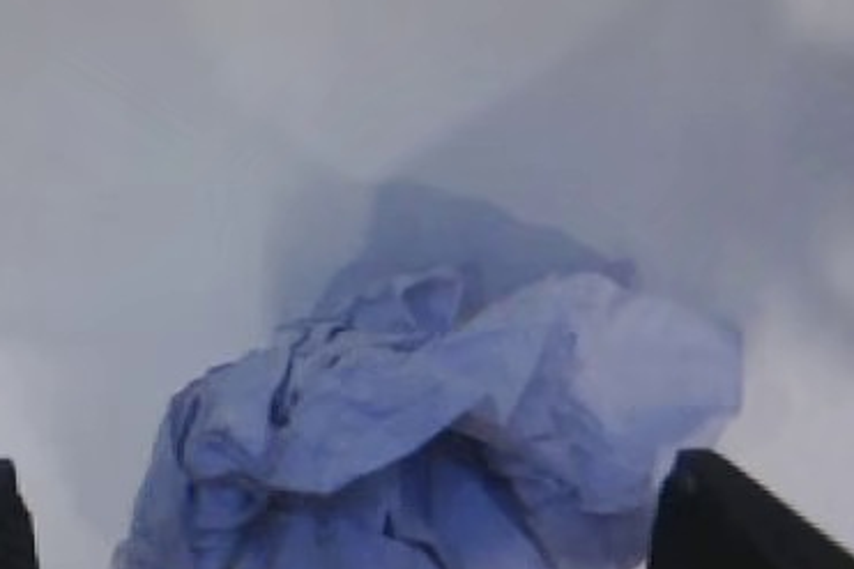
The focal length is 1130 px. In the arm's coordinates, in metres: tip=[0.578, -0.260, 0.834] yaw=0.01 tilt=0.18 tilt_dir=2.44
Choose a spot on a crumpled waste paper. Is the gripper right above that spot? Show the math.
Crumpled waste paper: at (433, 480)
Spot straight below the gripper: (334, 488)
Error right in the picture ~ 0.011 m
Error up in the picture ~ 0.001 m
Picture right, in the arm's axes = (cos(yaw), sin(yaw)) = (cos(0.01), sin(0.01)) = (1.000, 0.010)
Picture up, in the arm's axes = (-sin(yaw), cos(yaw)) = (-0.010, 1.000)
Move = error right * picture right + error up * picture up = 0.011 * (1.000, 0.010) + 0.001 * (-0.010, 1.000) = (0.011, 0.001) m
Target = tip + move = (0.578, -0.260) + (0.011, 0.001) = (0.589, -0.259) m
Distance to move = sqrt(0.011**2 + 0.001**2) = 0.011 m
Lined up (within 0.02 m)? 0.011 < 0.02, so yes
